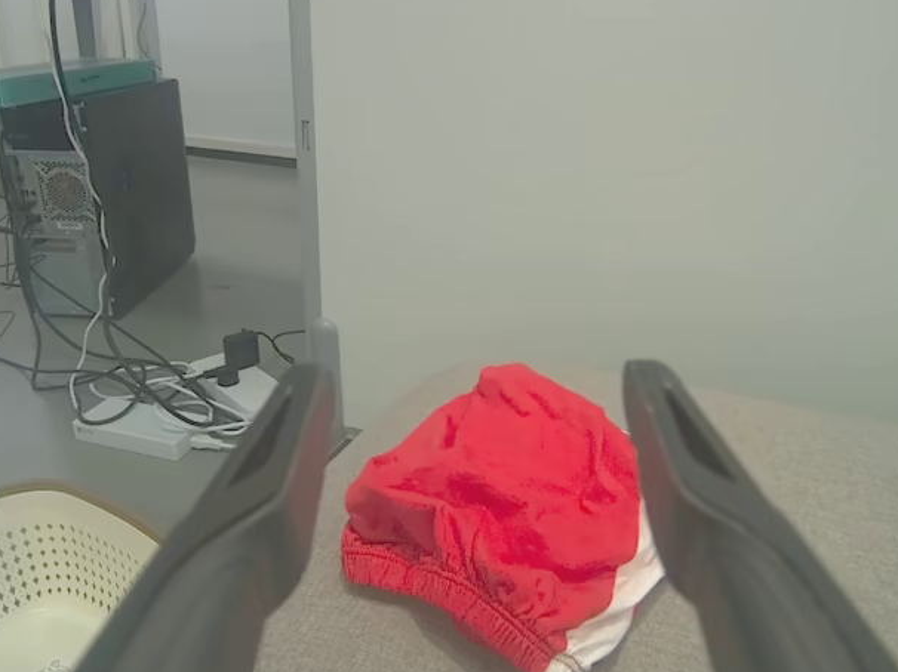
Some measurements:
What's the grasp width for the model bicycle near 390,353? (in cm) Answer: No model bicycle visible.
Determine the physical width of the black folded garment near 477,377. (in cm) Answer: Not found.
